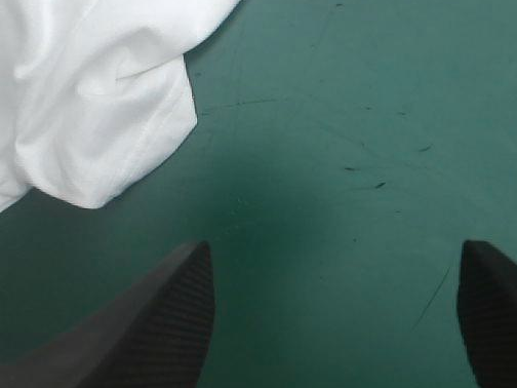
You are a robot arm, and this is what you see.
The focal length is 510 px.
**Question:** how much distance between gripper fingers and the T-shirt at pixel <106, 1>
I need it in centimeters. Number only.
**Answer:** 19.6

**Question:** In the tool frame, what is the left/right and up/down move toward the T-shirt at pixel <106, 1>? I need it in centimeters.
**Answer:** left 10.9, up 5.0

